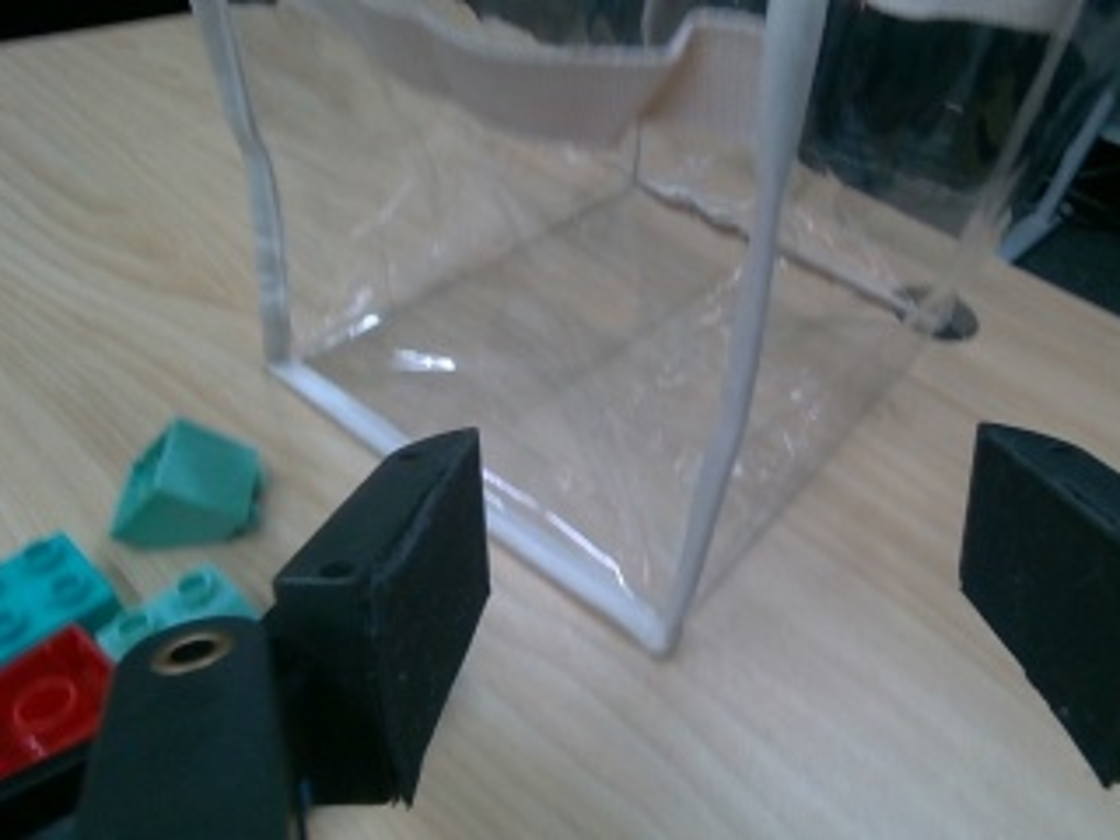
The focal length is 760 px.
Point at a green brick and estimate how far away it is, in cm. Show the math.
Location: (190, 484)
Opposite edges: (176, 543), (217, 435)
Size in pixels = √((217 − 176)² + (543 − 435)²) = 116 px
Physical size ≈ 3.8 cm
Depth = focal length × physical size ÷ size in pixels = 760 × 3.8 ÷ 116 = 24.9 cm
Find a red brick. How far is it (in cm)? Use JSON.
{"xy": [29, 694], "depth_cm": 19.4}
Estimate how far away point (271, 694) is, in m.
0.06
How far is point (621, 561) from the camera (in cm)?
27.1
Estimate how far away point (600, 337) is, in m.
0.35
